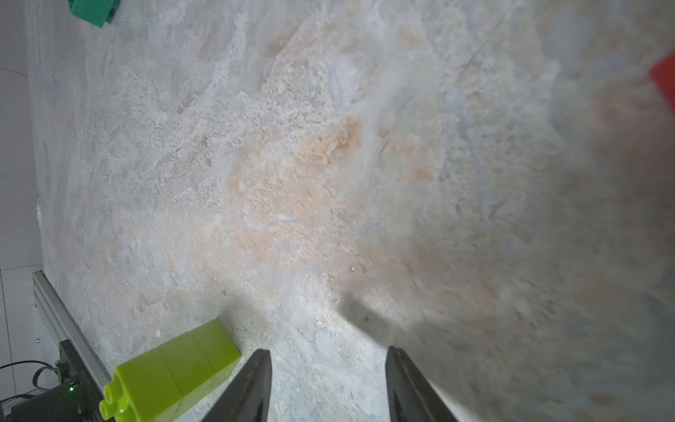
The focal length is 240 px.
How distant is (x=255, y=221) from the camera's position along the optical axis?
140 mm

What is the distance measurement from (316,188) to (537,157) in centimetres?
8.2

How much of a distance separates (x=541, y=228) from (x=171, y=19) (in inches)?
9.26

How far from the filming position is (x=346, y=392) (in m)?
0.119

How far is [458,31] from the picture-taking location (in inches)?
3.13

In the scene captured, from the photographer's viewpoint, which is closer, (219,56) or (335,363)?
(335,363)

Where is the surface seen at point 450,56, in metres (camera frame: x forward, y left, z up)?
(0.082, -0.043, 0.054)

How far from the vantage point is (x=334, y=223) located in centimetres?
11.2

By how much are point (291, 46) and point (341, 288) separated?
112 mm

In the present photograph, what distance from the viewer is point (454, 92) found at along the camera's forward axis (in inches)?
3.22

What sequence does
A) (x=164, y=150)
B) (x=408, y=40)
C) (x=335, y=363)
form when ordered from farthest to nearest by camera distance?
(x=164, y=150) > (x=335, y=363) > (x=408, y=40)

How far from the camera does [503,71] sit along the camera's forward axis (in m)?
0.075

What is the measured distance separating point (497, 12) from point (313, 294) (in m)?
0.123

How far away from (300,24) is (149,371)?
18.1 cm

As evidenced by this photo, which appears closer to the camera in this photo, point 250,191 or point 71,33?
point 250,191

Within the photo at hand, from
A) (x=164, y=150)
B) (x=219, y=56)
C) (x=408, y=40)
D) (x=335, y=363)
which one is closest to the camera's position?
(x=408, y=40)

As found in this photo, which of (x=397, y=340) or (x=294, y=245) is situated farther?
(x=294, y=245)

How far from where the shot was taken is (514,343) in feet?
0.263

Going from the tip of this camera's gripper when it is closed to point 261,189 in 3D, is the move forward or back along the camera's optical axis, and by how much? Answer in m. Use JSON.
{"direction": "forward", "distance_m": 0.039}

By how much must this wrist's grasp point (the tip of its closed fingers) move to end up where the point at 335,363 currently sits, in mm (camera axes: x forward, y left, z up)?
(25, -4, -16)

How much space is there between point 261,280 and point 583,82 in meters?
0.151

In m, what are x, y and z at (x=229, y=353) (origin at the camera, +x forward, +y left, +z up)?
(0.155, 0.064, -0.079)

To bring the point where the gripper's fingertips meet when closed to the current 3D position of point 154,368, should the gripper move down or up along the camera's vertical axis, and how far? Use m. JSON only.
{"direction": "down", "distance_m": 0.023}

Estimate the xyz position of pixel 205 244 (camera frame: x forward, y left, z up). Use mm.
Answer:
(168, 86, -14)

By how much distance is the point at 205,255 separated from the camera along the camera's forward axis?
0.556ft

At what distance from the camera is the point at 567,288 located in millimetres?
72

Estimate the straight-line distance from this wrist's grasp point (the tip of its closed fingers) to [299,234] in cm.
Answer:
5.6
